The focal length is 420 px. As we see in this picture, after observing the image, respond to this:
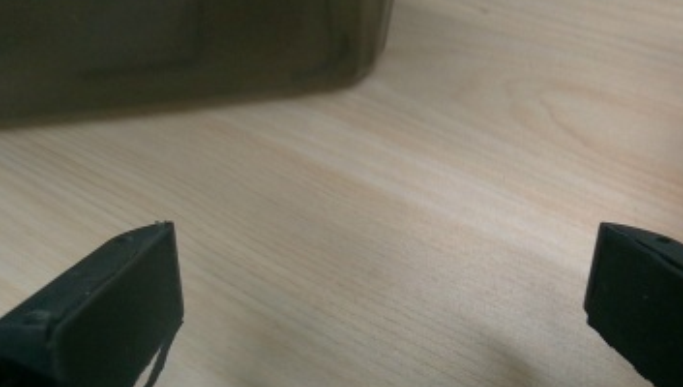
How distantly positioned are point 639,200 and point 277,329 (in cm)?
12.2

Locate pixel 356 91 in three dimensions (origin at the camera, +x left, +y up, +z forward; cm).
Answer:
(-0.6, 3.9, 16.4)

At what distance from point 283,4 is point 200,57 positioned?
4.0 centimetres

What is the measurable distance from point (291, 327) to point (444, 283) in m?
0.045

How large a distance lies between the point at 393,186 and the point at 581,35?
0.116m

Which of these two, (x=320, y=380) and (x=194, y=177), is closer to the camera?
(x=320, y=380)

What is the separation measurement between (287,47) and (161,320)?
0.428ft

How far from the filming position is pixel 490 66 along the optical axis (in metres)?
0.171

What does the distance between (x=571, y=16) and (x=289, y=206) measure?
0.512 ft

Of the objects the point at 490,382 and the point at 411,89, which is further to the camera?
the point at 411,89

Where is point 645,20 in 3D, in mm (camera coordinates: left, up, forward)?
(-135, 77, 187)

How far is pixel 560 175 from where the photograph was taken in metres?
0.141

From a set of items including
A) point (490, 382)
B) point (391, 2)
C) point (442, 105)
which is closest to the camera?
point (490, 382)

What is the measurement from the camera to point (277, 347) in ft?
0.367

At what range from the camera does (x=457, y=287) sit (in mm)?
120

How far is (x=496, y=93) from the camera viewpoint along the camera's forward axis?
0.163 metres

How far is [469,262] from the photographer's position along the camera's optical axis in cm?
12.5

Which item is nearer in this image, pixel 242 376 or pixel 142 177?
pixel 242 376

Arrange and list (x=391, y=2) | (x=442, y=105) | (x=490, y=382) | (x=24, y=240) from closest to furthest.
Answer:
(x=490, y=382), (x=24, y=240), (x=442, y=105), (x=391, y=2)

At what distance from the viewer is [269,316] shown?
11.7cm

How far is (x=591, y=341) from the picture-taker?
111mm

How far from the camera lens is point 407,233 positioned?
0.130 m

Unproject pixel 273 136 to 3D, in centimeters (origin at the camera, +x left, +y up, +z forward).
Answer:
(2.4, 2.0, 15.2)
